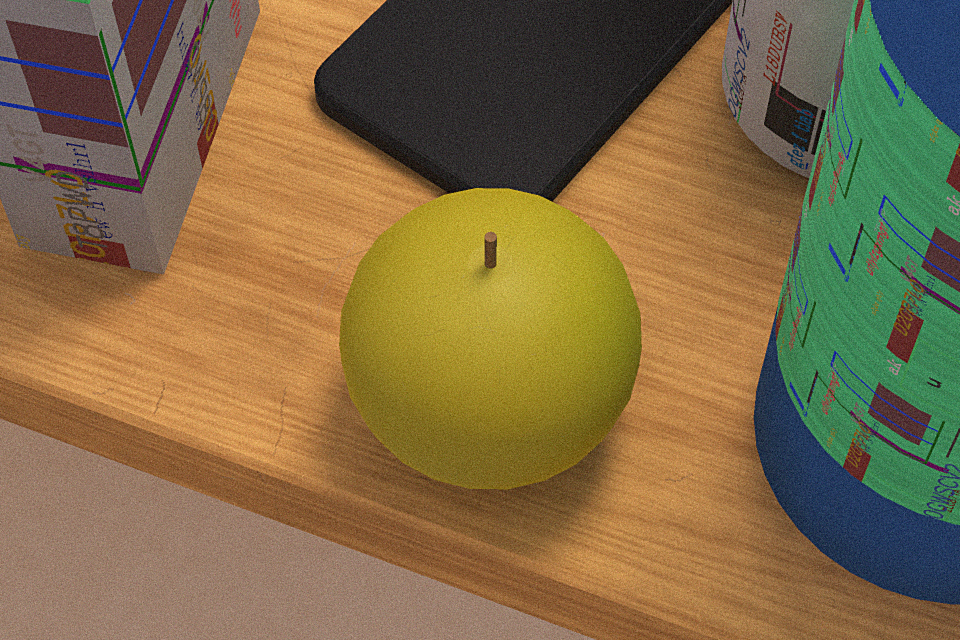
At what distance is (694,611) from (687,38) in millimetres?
158

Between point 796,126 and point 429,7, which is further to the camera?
point 429,7

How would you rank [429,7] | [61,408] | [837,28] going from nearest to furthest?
[837,28] < [61,408] < [429,7]

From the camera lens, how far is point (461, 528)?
0.430m

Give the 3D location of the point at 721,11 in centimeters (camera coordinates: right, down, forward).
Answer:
(6.5, -8.3, 50.4)

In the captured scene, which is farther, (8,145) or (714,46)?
(714,46)

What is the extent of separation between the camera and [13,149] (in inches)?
16.95

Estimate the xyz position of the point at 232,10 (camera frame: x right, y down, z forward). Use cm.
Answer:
(-6.3, -7.9, 48.1)

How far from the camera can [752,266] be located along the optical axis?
0.466m

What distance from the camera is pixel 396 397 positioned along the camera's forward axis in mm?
396

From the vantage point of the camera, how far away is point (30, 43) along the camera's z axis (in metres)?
0.394

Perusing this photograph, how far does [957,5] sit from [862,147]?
50 millimetres

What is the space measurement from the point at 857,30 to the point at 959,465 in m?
0.095

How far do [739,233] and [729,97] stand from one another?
3.7 centimetres

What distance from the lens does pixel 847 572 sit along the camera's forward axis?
16.70 inches

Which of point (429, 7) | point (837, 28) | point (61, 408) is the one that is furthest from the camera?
point (429, 7)

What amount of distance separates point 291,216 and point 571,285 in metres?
0.106

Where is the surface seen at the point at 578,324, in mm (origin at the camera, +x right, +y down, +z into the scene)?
(21, 1, 392)

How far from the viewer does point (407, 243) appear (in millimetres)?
402

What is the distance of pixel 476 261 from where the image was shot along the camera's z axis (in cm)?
39.4

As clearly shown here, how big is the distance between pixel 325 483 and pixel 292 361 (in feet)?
0.111

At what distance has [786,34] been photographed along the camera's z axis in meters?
0.438

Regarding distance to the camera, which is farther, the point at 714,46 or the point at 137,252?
the point at 714,46
